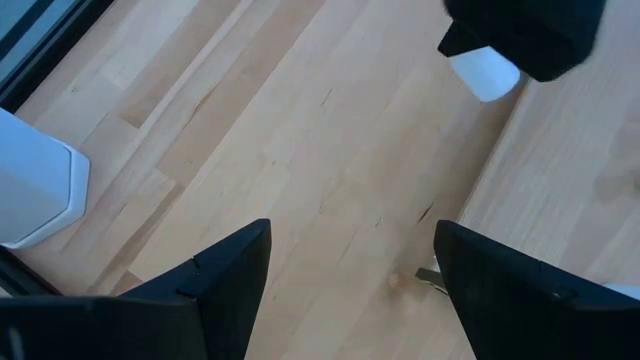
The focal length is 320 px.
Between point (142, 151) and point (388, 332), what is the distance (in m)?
0.339

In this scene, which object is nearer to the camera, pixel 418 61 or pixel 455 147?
pixel 455 147

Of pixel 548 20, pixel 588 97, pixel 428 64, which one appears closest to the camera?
pixel 548 20

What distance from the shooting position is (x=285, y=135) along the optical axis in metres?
0.374

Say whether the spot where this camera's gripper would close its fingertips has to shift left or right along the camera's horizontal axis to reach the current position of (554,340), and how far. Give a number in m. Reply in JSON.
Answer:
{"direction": "right", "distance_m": 0.032}

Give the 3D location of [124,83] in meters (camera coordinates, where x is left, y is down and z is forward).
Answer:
(0.245, -0.123, 0.396)

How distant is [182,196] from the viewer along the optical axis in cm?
36.3

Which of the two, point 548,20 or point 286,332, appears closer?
point 548,20

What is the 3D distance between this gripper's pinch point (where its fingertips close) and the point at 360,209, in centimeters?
24.5

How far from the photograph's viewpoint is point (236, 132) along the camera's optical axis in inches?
14.85

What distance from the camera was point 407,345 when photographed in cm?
32.1

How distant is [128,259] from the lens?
0.350 m

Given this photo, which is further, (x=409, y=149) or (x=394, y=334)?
(x=409, y=149)

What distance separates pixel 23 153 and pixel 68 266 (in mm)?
133

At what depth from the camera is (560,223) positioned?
297mm

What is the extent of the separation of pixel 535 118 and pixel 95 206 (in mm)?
482

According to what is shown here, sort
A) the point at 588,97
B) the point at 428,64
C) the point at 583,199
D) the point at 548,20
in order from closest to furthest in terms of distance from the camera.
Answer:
the point at 548,20 < the point at 583,199 < the point at 588,97 < the point at 428,64

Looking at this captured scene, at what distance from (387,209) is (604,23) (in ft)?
0.986

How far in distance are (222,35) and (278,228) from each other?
0.834 feet

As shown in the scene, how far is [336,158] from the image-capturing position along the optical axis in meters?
0.366

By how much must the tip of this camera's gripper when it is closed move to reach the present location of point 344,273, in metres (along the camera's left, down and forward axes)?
(-0.012, 0.076, 0.229)

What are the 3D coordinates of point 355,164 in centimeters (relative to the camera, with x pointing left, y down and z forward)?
(-3.7, -2.1, 36.3)

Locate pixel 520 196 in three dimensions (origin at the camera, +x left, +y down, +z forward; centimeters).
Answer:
(-18.7, 1.3, 30.4)

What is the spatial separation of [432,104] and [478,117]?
0.054 metres

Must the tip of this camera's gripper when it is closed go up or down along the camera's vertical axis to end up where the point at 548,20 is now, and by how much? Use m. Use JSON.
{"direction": "up", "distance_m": 0.081}

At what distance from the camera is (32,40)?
1.296 feet

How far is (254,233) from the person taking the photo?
0.093 metres
